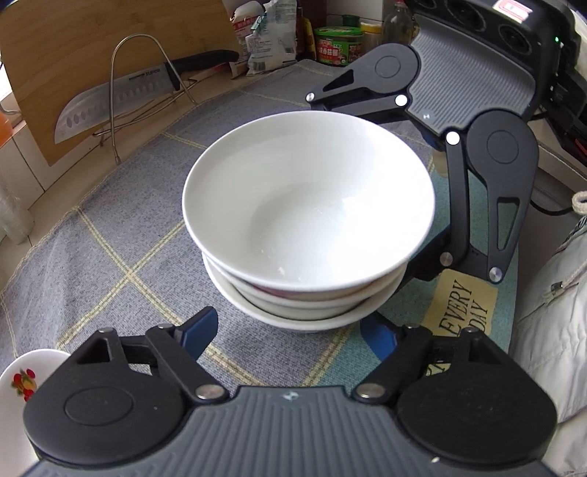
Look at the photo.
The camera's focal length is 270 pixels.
(1) From the camera's viewpoint, is the grey checked cloth at [109, 239] closer in than the knife at [135, 89]?
Solution: yes
(2) Is the point at [407, 188] at a shallower depth than the point at [456, 436]?
Solution: no
(3) At what distance from the camera does the point at [414, 75] appear?
Solution: 13 cm
(4) What's the depth of the point at [492, 219] in this frame?
Solution: 10 cm
(5) Guess how far the point at [349, 239] is from the lens.
Solution: 15 cm
